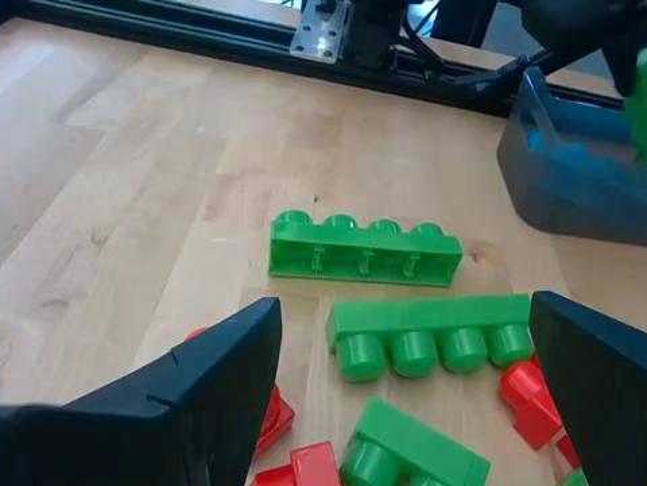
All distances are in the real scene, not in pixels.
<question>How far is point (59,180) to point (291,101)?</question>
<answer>0.216 meters.</answer>
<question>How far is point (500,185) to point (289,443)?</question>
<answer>0.296 meters.</answer>
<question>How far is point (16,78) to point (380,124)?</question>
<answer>0.326 meters.</answer>
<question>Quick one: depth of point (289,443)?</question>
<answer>0.222 meters.</answer>
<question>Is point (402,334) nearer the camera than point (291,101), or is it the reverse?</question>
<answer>Point (402,334).</answer>
